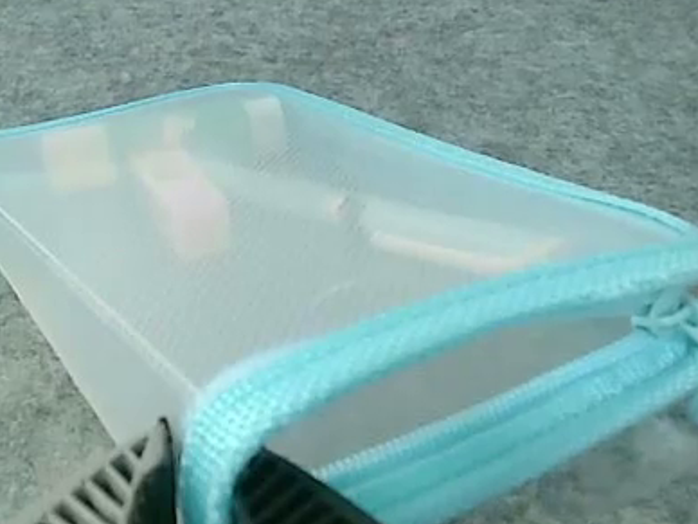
Question: Check if pixel x=644, y=105 is closer to camera than pixel x=2, y=460.
Answer: Nope

Question: At what distance from the camera does pixel x=643, y=108 appear? Give it in inches. No need to be exact.
Answer: Roughly 11 inches

Question: How far away from the viewer does pixel x=283, y=503 sit? Give it in inches. No need to be exact.
Answer: Roughly 4 inches

Question: What is the depth value of pixel x=267, y=65? Give it in inches. No need to be exact.
Answer: Roughly 11 inches

Question: depth from camera for pixel x=612, y=519
Give it in inches. No need to be exact.
Answer: Roughly 8 inches

Question: How far from the camera would you say pixel x=38, y=92 is? Give it in inches. No need to be exact.
Answer: Roughly 11 inches

